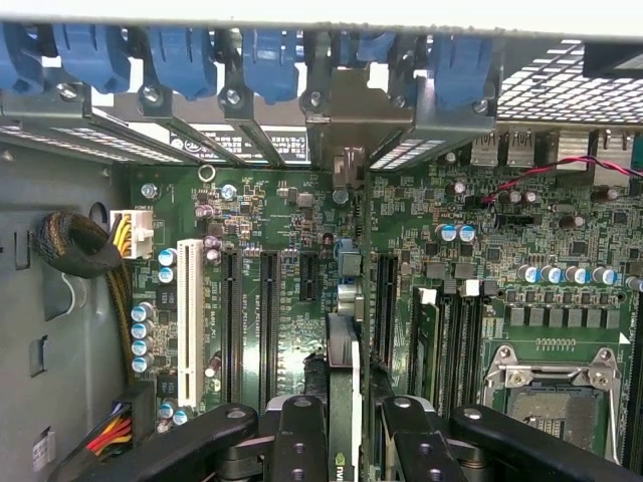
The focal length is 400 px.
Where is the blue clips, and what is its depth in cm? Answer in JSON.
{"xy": [181, 60], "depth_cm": 8.3}
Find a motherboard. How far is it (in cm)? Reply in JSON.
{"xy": [503, 231], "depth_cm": 20.9}
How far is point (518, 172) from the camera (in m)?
0.202
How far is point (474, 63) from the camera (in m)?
0.083
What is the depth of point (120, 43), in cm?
8.7
